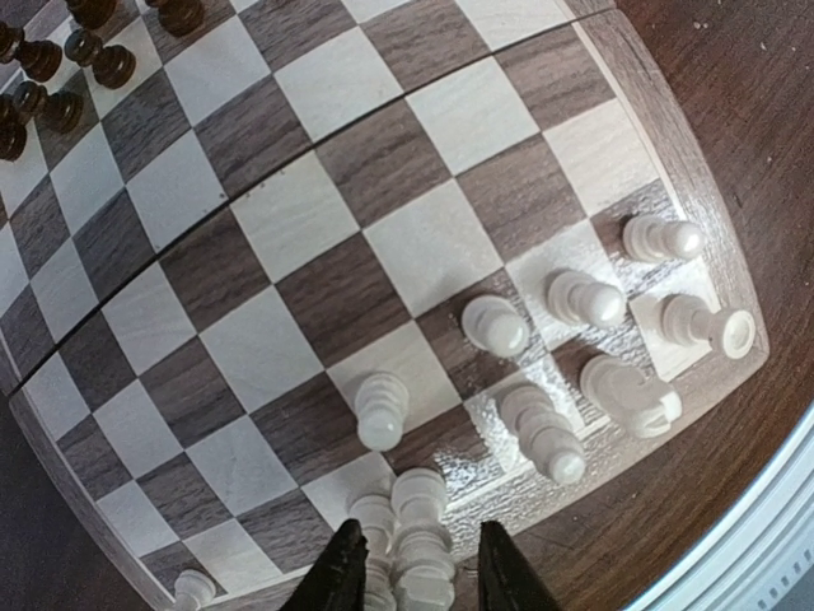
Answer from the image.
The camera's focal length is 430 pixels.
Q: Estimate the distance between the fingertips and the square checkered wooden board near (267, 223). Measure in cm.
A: 9.6 centimeters
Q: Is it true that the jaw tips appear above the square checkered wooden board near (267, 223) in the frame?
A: no
